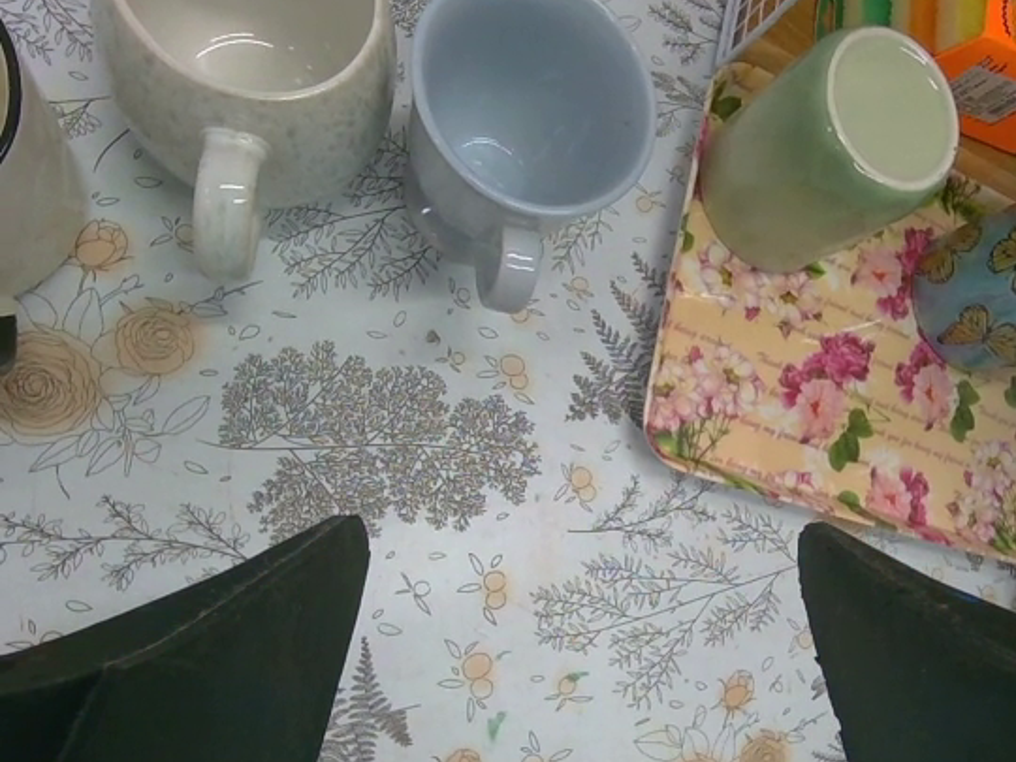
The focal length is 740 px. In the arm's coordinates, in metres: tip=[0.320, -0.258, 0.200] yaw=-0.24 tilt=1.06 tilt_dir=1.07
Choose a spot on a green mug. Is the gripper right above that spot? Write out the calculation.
Green mug: pixel (828, 123)
Where the gripper would land: (411, 540)
Gap right in the picture ≈ 0.140 m
Gap up in the picture ≈ 0.166 m
Picture right, in the arm's axes = (cos(yaw), sin(yaw)) = (cos(-0.24), sin(-0.24)) = (0.971, -0.238)
Picture up, in the arm's axes = (-sin(yaw), cos(yaw)) = (0.238, 0.971)
Move = gap right × picture right + gap up × picture up = 0.140 × (0.971, -0.238) + 0.166 × (0.238, 0.971) = (0.175, 0.128) m
Goal = tip + move = (0.320, -0.258) + (0.175, 0.128) = (0.495, -0.130) m
Length of the move = √(0.175² + 0.128²) = 0.217 m
Lined up (within 0.02 m)? 0.217 ≥ 0.02, so no
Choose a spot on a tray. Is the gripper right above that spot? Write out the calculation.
Tray: pixel (847, 443)
Where the gripper would land: (411, 540)
Gap right in the picture ≈ 0.227 m
Gap up in the picture ≈ 0.053 m
Picture right, in the arm's axes = (cos(yaw), sin(yaw)) = (cos(-0.24), sin(-0.24)) = (0.971, -0.238)
Picture up, in the arm's axes = (-sin(yaw), cos(yaw)) = (0.238, 0.971)
Move = gap right × picture right + gap up × picture up = 0.227 × (0.971, -0.238) + 0.053 × (0.238, 0.971) = (0.233, -0.003) m
Goal = tip + move = (0.320, -0.258) + (0.233, -0.003) = (0.553, -0.261) m
Length of the move = √(0.233² + (-0.003)²) = 0.233 m
Lined up (within 0.02 m)? 0.233 ≥ 0.02, so no
